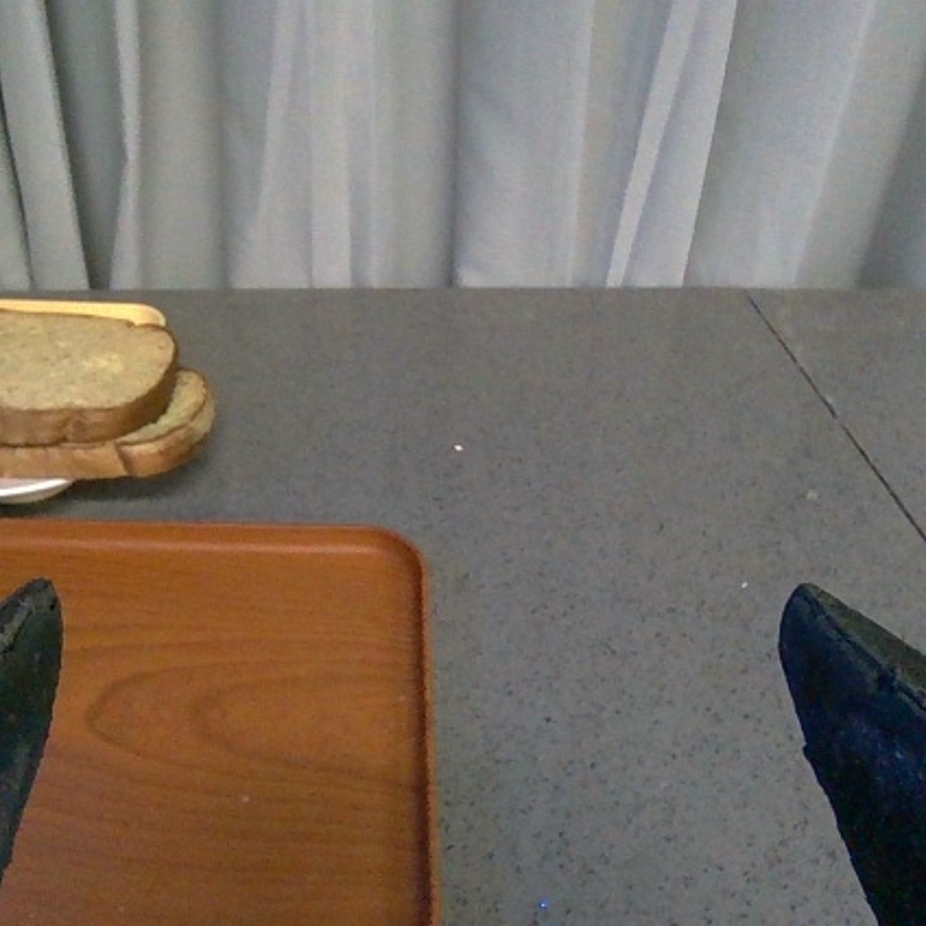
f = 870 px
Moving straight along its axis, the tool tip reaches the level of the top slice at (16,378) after 33.7 centimetres.
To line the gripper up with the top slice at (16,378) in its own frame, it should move 18.9 centimetres left and 14.9 centimetres down.
